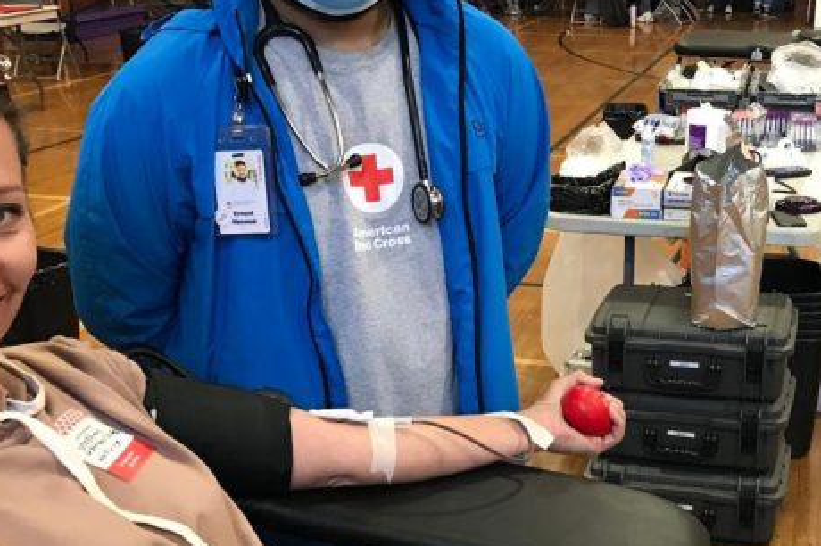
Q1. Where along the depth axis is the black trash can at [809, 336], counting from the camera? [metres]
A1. 3.6m

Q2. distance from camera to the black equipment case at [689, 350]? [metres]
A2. 3.3m

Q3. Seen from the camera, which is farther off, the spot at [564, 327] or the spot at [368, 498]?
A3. the spot at [564, 327]

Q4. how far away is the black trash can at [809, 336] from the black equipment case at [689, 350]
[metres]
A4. 0.4m

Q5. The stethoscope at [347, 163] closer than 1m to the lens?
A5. no

